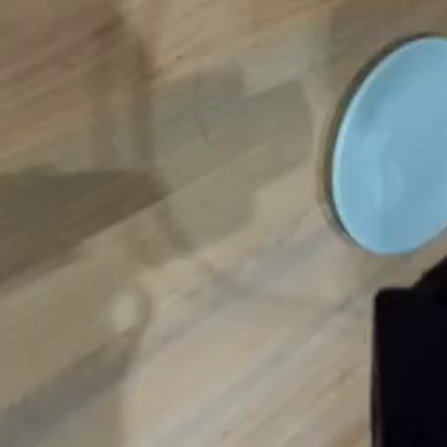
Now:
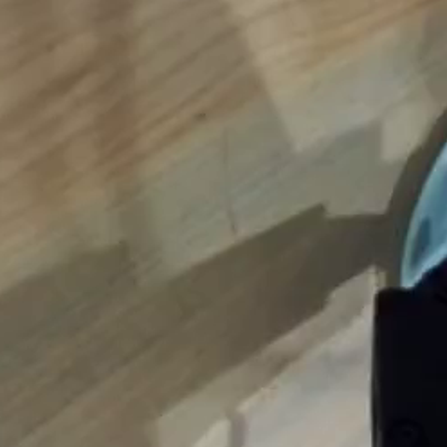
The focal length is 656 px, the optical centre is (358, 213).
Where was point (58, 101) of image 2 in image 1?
[100, 42]
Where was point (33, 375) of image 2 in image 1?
[85, 204]
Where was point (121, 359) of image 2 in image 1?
[136, 207]
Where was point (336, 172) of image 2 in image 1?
[275, 106]
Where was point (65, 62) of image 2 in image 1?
[104, 20]
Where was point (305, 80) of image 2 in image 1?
[248, 42]
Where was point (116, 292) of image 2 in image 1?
[132, 162]
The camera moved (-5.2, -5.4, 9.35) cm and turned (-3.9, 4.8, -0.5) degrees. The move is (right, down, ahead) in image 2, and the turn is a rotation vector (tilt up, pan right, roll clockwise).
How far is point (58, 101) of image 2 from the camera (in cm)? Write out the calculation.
Match in image 1: (100, 42)
Lens distortion: small
With the camera's turn undone = (100, 42) rotated by (3.9, -4.8, 0.5) degrees = (30, -17)
Shift in y = -17 - 101 = -118 px
Pixels from centre = -17 - 213 = -230 px
Depth = (focal length · move down - pixels from centre · move ahead) / shift = (656 · (-5.4) - (-230) · 9.35) / (-118) = (-3542.4 - (-2150.5)) / (-118) = -1391.9 / (-118) = 11.8 cm
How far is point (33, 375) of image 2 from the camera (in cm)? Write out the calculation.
Match in image 1: (85, 204)
Lens distortion: small
With the camera's turn undone = (85, 204) rotated by (3.9, -4.8, 0.5) degrees = (17, 155)
Shift in y = 155 - 375 = -220 px
Pixels from centre = 155 - 213 = -58 px
Depth = (focal length · move down - pixels from centre · move ahead) / shift = (656 · (-5.4) - (-58) · 9.35) / (-220) = (-3542.4 - (-542.3)) / (-220) = -3000.1 / (-220) = 13.6 cm
